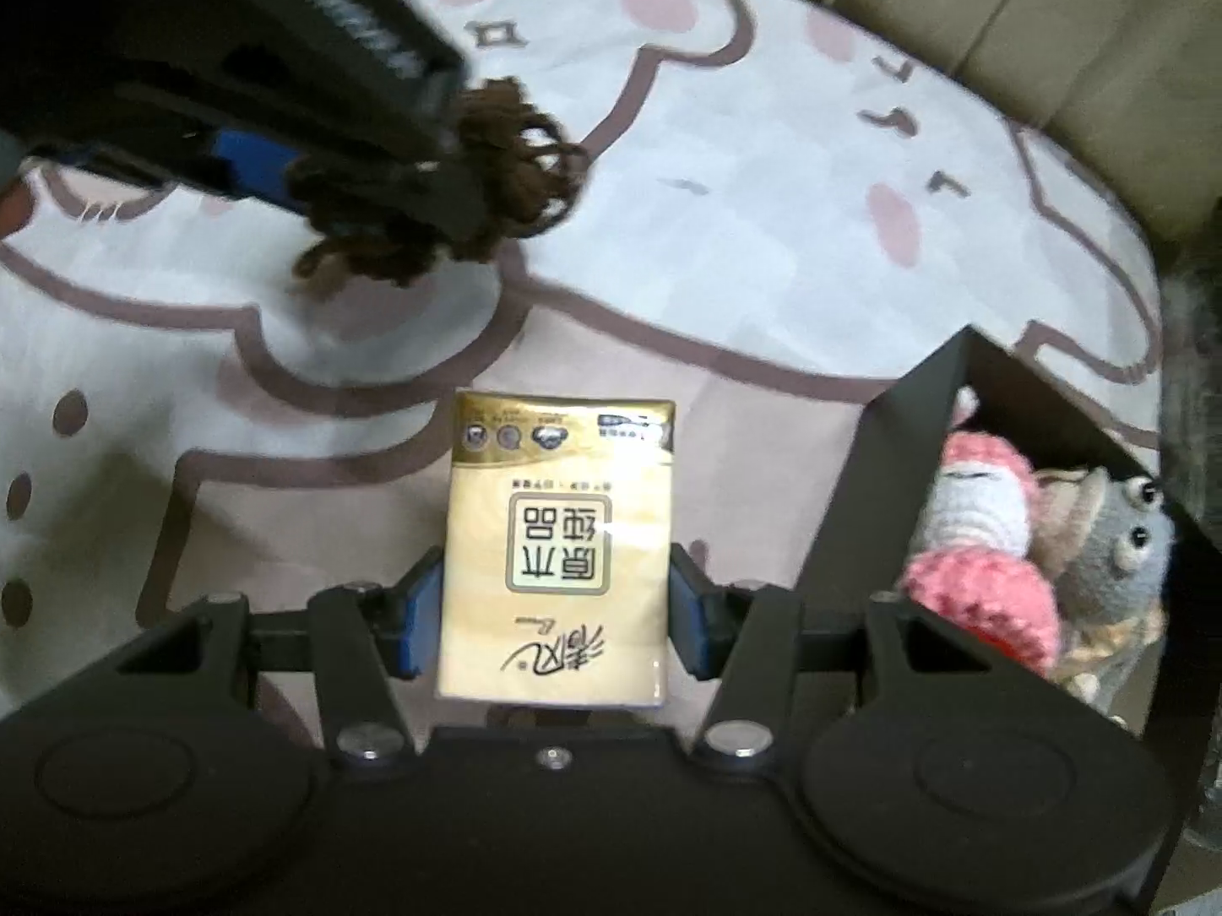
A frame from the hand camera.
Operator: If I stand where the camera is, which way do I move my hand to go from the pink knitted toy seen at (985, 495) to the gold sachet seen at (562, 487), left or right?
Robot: Left
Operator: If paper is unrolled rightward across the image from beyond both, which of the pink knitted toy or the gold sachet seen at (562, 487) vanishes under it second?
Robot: The pink knitted toy
